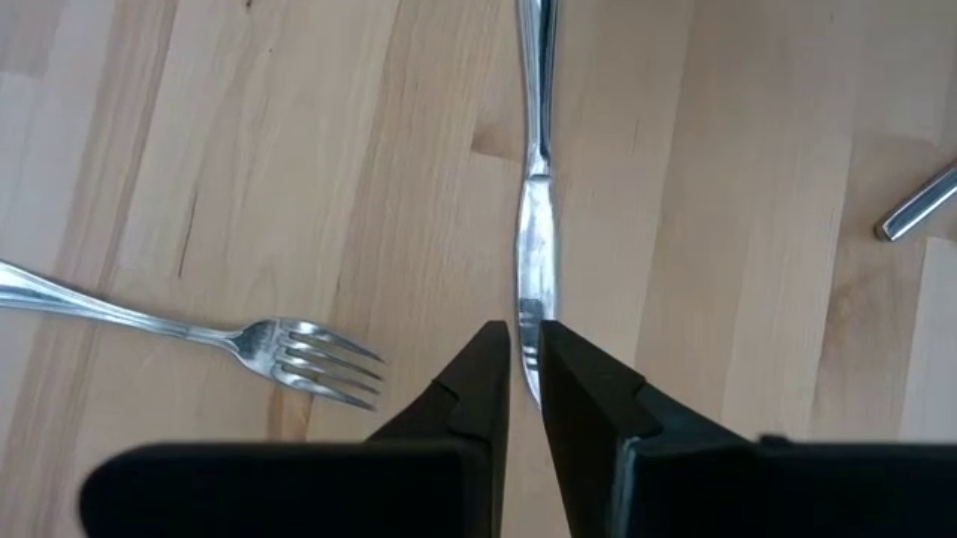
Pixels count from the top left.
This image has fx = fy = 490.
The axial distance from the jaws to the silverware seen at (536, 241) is 11.6 cm.
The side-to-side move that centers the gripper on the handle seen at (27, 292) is 19.9 cm left.
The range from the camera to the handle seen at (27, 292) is 20.2 cm.
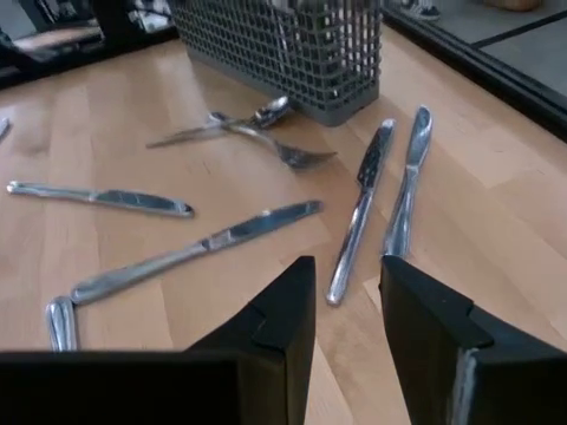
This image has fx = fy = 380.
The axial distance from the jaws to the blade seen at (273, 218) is 21.4 cm.
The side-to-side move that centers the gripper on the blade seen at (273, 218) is 4.4 cm left.
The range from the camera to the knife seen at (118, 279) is 30.8 cm.
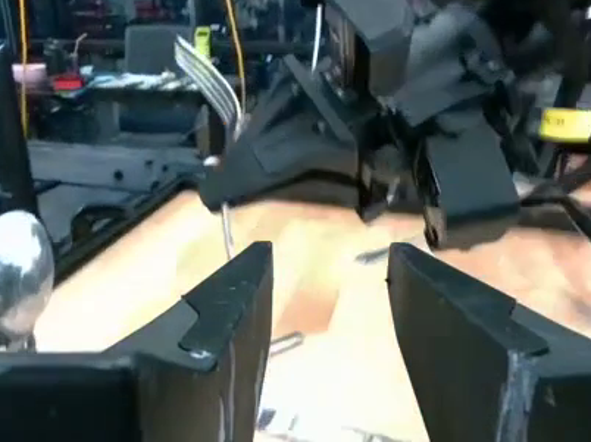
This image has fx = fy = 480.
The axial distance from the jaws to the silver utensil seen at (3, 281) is 8.5 cm.
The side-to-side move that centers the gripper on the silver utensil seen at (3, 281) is 13.1 cm left.
